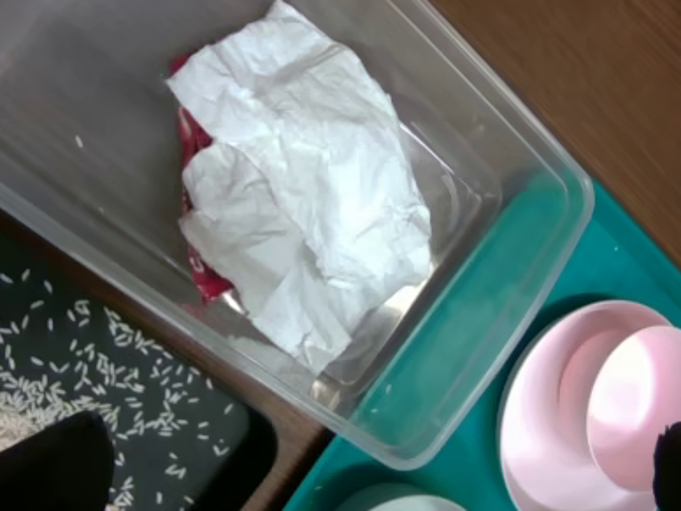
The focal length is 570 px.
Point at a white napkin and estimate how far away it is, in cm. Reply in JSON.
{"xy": [308, 222], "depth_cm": 30.6}
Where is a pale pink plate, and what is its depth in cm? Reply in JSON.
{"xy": [578, 510], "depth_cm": 44.3}
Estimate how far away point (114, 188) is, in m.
0.316
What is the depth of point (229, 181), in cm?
28.7
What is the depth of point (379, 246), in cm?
34.0
